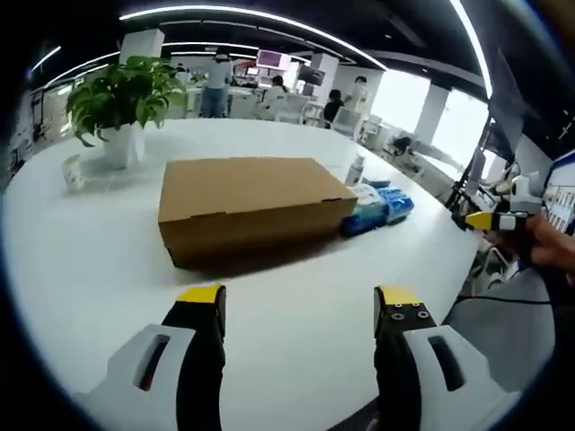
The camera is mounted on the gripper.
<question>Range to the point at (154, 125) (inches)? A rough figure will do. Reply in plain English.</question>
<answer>Measured from the camera, the point at (154, 125) is 27 inches away.</answer>
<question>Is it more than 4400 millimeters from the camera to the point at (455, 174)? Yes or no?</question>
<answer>no</answer>
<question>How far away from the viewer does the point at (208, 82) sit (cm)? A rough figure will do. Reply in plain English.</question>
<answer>Along the camera's viewing axis, the point at (208, 82) is 200 centimeters out.</answer>
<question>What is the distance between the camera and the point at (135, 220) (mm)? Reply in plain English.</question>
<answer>In this image, the depth of the point at (135, 220) is roughly 252 millimeters.</answer>
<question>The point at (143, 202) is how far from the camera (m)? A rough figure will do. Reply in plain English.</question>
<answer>Looking through the camera, the point at (143, 202) is about 0.29 meters away.</answer>
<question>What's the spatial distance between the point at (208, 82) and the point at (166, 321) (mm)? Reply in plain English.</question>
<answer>The estimated distance from the point at (166, 321) to the point at (208, 82) is 2878 millimeters.</answer>
